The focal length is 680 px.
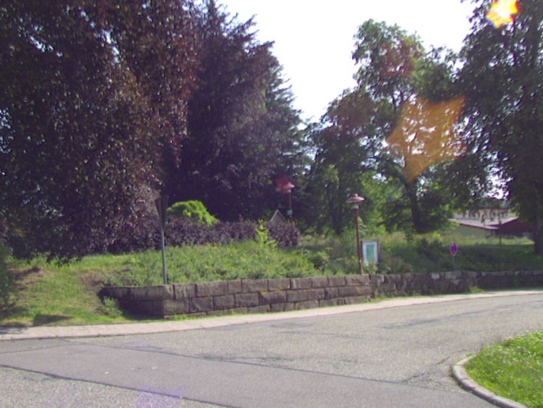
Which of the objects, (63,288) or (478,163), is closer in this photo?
(63,288)

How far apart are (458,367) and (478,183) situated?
35.1 m

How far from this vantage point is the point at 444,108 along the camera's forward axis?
44.1 meters

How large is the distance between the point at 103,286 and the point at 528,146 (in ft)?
101

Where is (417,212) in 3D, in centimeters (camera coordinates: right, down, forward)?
(1467, 94, 7120)

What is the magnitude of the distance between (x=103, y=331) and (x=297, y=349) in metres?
4.54

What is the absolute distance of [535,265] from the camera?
4269 cm

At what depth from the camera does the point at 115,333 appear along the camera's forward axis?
12.7 metres

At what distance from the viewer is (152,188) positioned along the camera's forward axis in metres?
15.1

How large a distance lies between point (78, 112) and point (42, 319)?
13.5 feet

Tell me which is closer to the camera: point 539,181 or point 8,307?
point 8,307

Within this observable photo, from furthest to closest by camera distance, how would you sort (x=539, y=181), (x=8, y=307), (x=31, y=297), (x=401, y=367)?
(x=539, y=181) > (x=31, y=297) > (x=8, y=307) > (x=401, y=367)

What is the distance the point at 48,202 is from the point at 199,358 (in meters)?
7.09

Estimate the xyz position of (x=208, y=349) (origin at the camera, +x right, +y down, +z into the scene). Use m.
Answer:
(-0.98, 2.16, 10.29)

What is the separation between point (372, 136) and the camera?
71.8m

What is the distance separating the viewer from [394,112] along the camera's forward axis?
74048 millimetres

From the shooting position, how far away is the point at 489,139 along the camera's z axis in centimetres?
4211

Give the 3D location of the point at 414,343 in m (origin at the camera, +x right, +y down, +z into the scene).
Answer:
(2.16, 2.08, 10.54)

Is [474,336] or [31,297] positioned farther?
[31,297]

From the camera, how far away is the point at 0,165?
492 inches

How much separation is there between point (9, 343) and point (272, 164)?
5188cm

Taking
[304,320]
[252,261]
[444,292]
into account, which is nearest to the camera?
[304,320]

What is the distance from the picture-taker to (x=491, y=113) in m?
40.5
